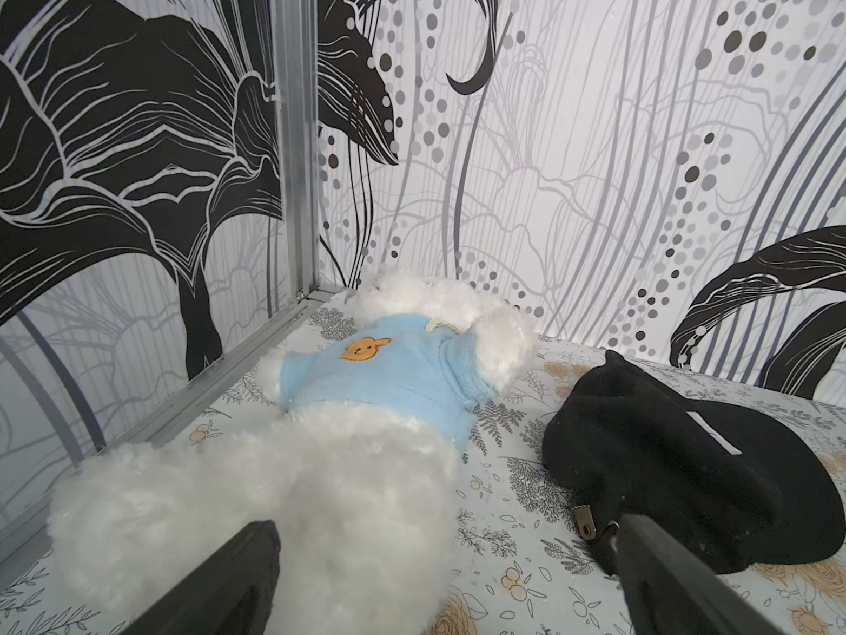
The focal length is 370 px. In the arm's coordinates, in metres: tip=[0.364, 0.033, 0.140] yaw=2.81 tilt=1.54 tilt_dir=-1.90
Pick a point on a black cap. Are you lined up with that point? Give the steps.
Black cap: pixel (704, 465)
Going straight down, the gripper lands at: (416, 624)
Error right in the picture ≈ 0.175 m
Error up in the picture ≈ 0.102 m
Picture right, in the arm's axes = (cos(yaw), sin(yaw)) = (cos(2.81), sin(2.81)) = (-0.946, 0.326)
Picture up, in the arm's axes = (-sin(yaw), cos(yaw)) = (-0.326, -0.946)
Move = error right × picture right + error up × picture up = 0.175 × (-0.946, 0.326) + 0.102 × (-0.326, -0.946) = (-0.199, -0.039) m
Target = tip + move = (0.364, 0.033) + (-0.199, -0.039) = (0.165, -0.006) m
Length of the move = √((-0.199)² + (-0.039)²) = 0.203 m
Lined up (within 0.02 m)? 0.203 ≥ 0.02, so no
